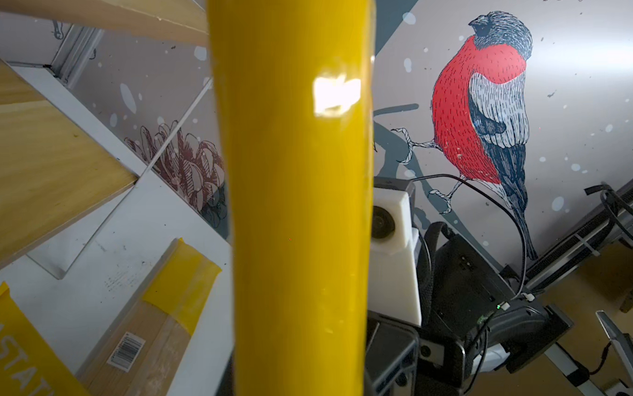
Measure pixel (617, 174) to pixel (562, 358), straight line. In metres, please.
0.349
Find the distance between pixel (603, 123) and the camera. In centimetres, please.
60.1
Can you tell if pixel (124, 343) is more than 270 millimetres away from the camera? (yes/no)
yes
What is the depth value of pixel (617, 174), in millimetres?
630
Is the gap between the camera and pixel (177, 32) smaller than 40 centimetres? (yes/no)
yes
